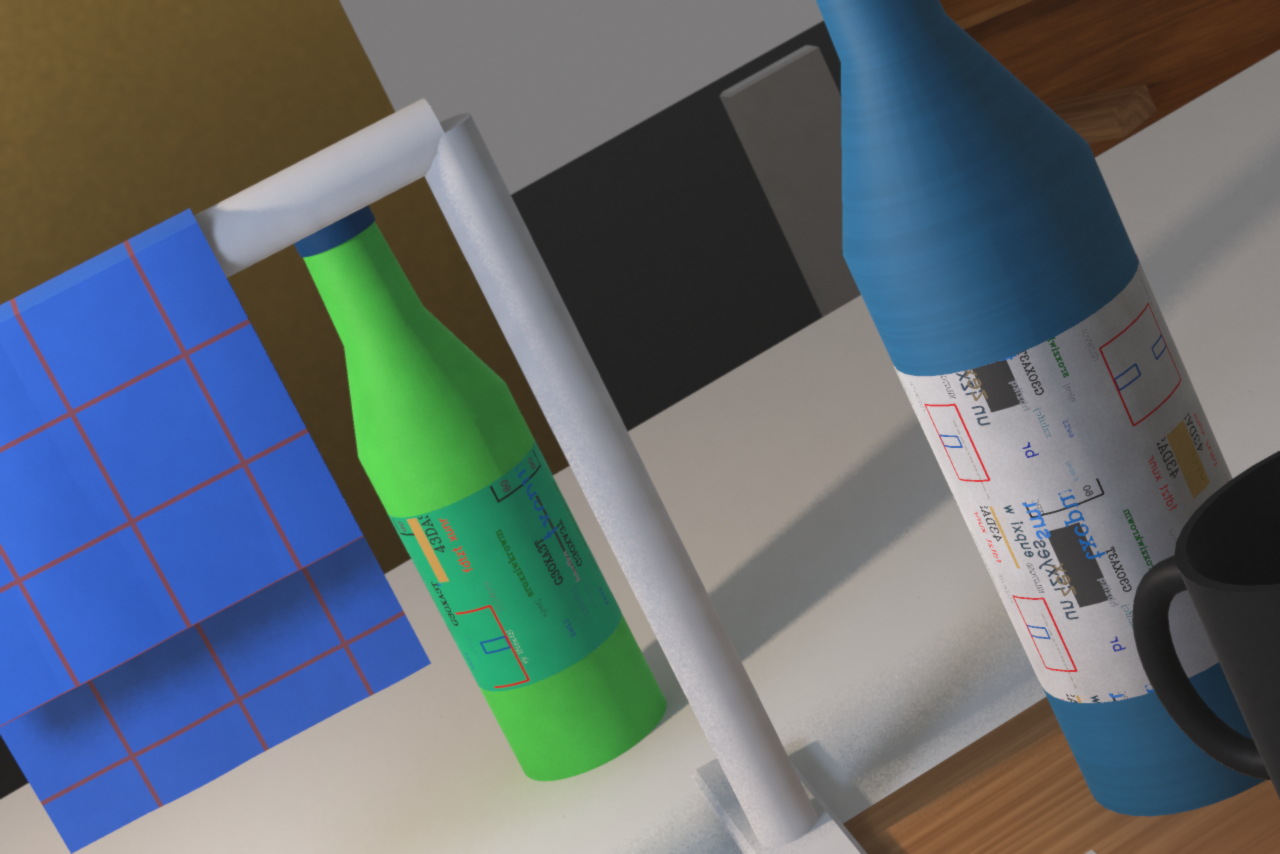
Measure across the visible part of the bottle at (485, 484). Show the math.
Real size ~ 5.9 cm
Edges: (397, 530), (542, 455)
Size in pixels = sqrt((542 - 397)**2 + (530 - 455)**2) = 163 px
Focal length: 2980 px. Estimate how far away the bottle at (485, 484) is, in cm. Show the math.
Distance from the camera = focal length * real size / size in pixels = 2980 * 5.9 / 163 = 107.9 cm
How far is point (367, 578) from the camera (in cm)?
91.2
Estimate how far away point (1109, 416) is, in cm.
82.7
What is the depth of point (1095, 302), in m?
0.822
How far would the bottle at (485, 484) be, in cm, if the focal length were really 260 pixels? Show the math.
Distance from the camera = focal length * real size / size in pixels = 260 * 5.9 / 163 = 9.4 cm
